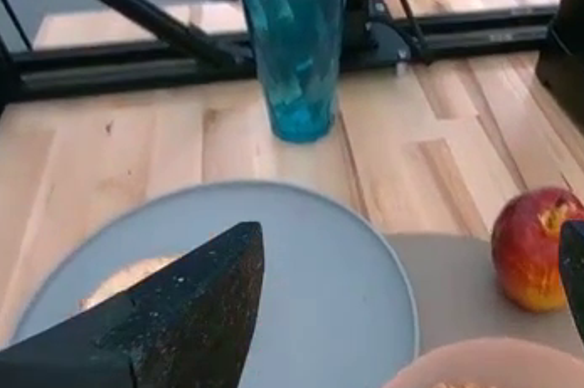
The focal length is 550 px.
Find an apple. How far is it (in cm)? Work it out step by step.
Location: (525, 237)
Opposite edges: (512, 299), (564, 188)
Span in pixels = sqrt((564 - 512)^2 + (299 - 188)^2) = 123 px
Physical span ≈ 8.4 cm
Depth = focal length * physical span / span in pixels = 550 * 8.4 / 123 = 37.6 cm
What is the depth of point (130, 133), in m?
0.53
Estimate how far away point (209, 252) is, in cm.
8.8
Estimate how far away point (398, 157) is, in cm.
51.2
